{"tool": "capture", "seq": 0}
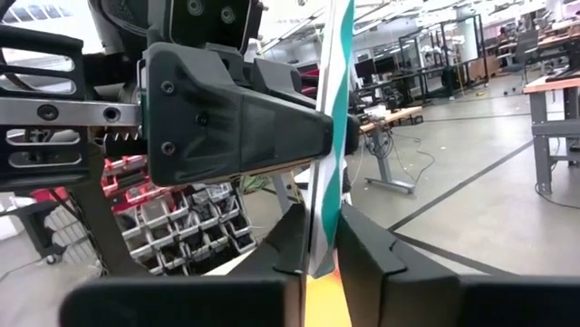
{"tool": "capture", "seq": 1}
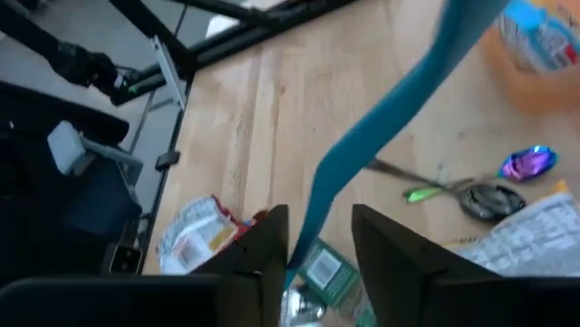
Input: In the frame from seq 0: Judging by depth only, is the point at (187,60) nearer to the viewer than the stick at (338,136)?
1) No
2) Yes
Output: 1)
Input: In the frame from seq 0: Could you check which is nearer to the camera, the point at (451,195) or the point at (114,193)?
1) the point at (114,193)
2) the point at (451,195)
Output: 1)
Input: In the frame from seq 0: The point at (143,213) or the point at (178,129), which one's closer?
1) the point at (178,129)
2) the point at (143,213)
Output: 1)
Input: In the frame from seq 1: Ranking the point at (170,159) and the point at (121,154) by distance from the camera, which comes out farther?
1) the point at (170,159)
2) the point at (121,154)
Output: 2)
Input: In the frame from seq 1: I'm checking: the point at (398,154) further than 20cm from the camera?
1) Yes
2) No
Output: 1)
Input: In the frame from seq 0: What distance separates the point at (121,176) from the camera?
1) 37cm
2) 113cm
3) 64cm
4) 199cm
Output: 4)
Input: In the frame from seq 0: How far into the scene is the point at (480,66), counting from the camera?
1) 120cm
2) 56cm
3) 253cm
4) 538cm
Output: 4)
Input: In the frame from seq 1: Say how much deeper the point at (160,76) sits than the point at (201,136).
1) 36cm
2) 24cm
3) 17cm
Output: 3)
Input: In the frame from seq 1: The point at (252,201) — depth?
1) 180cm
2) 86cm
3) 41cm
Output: 3)
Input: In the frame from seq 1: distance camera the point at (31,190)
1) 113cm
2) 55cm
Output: 1)
